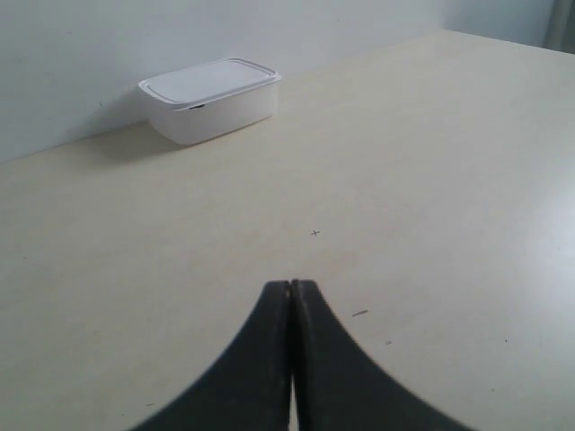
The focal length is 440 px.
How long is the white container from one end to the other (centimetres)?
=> 19.3 cm.
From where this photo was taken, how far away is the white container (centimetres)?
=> 57.5 cm.
